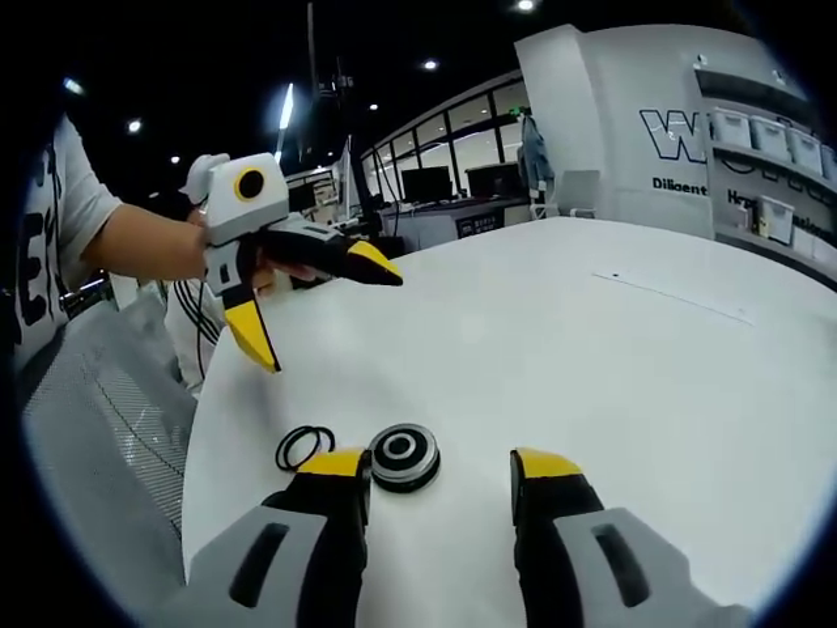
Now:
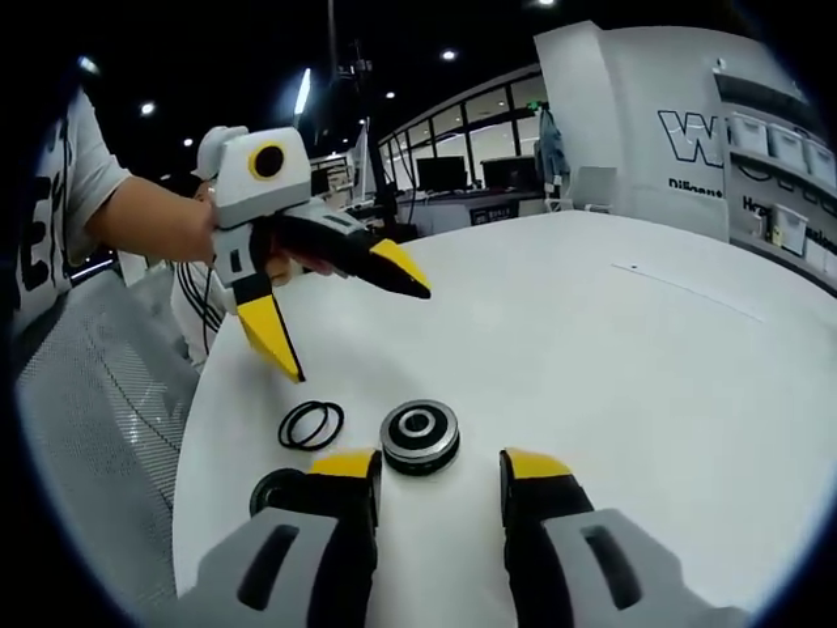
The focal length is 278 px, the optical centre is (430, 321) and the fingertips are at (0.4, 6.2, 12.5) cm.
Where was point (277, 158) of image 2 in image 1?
[258, 181]
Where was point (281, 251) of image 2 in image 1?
[266, 263]
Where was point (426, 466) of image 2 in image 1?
[409, 485]
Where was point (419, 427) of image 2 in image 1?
[401, 449]
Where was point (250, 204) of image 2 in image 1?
[237, 223]
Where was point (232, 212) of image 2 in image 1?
[221, 231]
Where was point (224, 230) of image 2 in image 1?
[215, 247]
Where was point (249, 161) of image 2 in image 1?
[233, 185]
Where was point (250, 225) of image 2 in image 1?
[237, 242]
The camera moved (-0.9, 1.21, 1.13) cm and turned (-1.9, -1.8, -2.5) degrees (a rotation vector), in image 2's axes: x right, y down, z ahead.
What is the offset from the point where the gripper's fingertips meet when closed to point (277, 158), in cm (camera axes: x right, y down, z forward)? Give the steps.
Same point in image 1: (258, 181)
Lens distortion: too large to triangulate
Estimated depth ≈ 14.7 cm
Right of the camera ≈ -10.6 cm
Down from the camera ≈ -11.3 cm
From the fingertips = (right, down, depth) − fingertips = (-10.6, -11.3, 14.7) − (0.4, 6.2, 12.5) = (-11.0, -17.5, 2.2) cm
Between the fingers? no
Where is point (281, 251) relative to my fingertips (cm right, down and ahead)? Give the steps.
Same point in image 1: (266, 263)
Lens distortion: too large to triangulate
Estimated depth ≈ 20.7 cm
Right of the camera ≈ -12.7 cm
Down from the camera ≈ -5.9 cm
From the fingertips = (right, down, depth) − fingertips = (-12.7, -5.9, 20.7) − (0.4, 6.2, 12.5) = (-13.1, -12.1, 8.2) cm
Between the fingers? no
